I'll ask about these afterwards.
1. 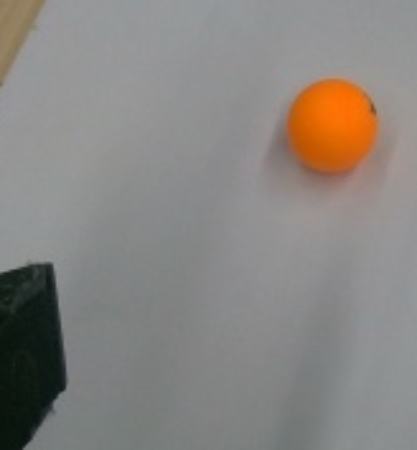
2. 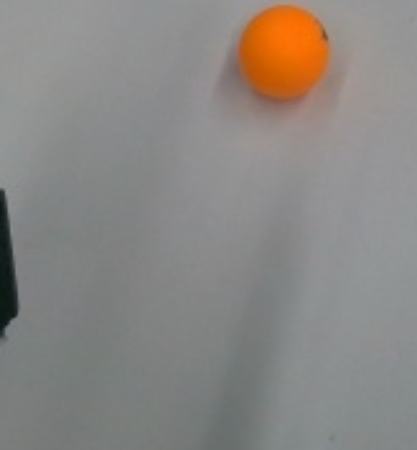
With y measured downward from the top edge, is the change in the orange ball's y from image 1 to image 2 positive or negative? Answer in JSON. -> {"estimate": "negative"}
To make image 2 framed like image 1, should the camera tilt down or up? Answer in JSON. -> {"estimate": "up"}
